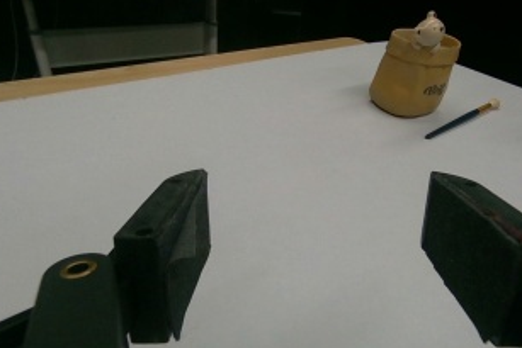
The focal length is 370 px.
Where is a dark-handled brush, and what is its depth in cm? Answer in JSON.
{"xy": [459, 119], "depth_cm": 41.0}
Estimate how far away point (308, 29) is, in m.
1.482
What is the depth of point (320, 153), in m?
0.326
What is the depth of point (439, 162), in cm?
33.8
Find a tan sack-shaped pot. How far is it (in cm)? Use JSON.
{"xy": [415, 78], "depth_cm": 37.7}
